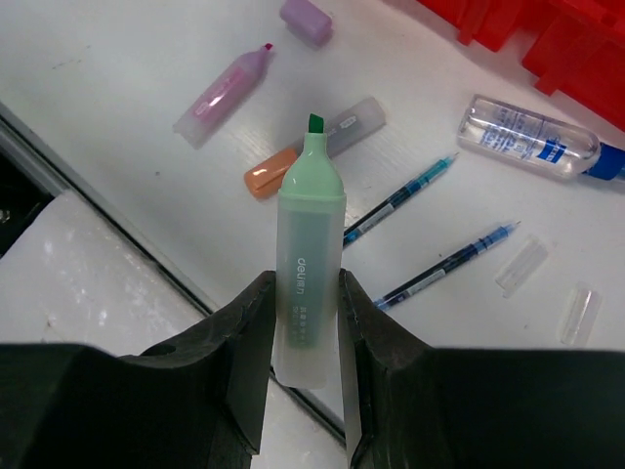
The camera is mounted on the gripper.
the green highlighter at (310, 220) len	0.104 m
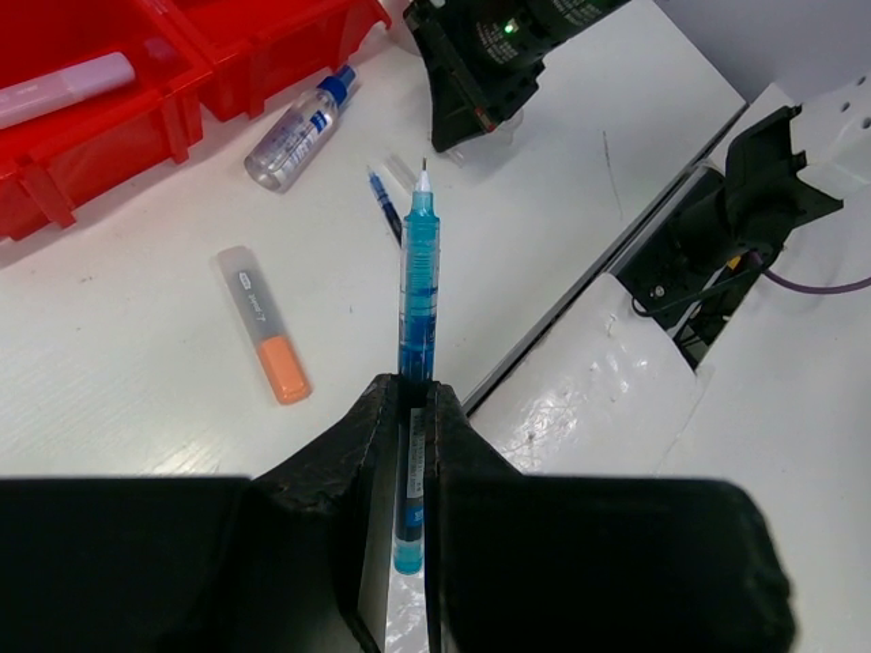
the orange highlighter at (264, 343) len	0.121 m
